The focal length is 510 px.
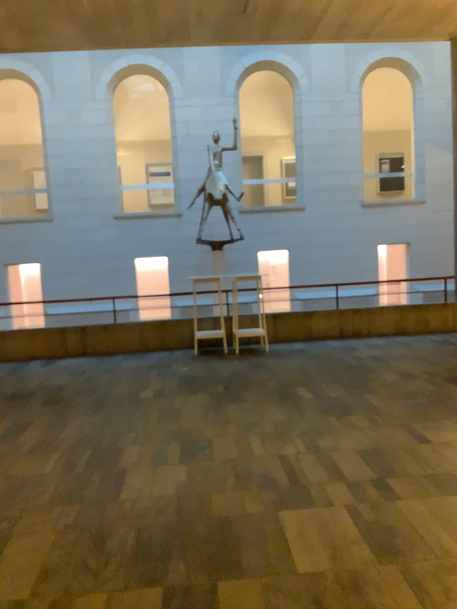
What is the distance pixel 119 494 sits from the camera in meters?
3.29

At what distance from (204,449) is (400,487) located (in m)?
1.47

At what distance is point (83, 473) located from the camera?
3.63m

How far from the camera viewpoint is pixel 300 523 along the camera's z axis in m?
2.85

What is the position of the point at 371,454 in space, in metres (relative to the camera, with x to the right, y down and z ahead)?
(1.06, 1.15, 3.74)

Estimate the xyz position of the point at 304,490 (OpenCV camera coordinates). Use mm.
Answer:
(491, 1224, 3246)

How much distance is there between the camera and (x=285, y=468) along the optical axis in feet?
11.7

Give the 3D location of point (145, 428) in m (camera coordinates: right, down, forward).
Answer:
(-0.72, 1.15, 4.49)

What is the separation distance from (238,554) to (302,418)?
205cm

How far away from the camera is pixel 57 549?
8.90 ft

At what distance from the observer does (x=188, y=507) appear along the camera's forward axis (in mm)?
3094

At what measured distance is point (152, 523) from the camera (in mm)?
2924

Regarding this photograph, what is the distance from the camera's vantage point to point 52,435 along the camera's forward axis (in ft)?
14.5

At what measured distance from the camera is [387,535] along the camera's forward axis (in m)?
2.71
